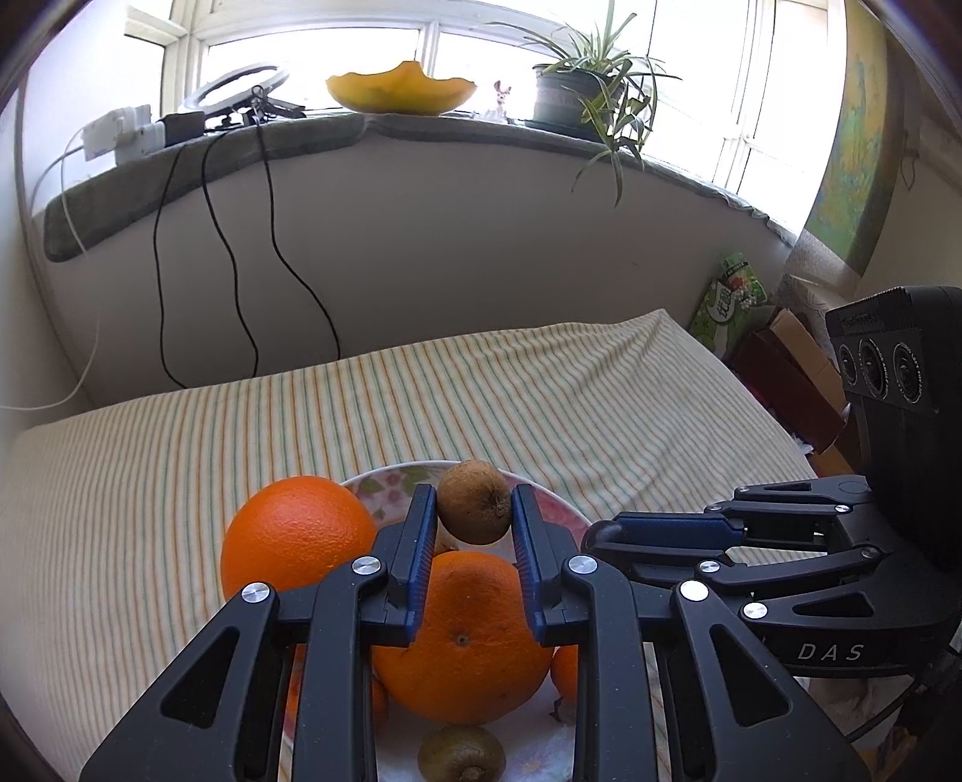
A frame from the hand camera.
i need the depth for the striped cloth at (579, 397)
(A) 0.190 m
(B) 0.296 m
B
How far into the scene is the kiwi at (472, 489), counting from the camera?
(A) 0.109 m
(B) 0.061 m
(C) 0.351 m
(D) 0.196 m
A
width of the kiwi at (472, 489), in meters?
0.023 m.
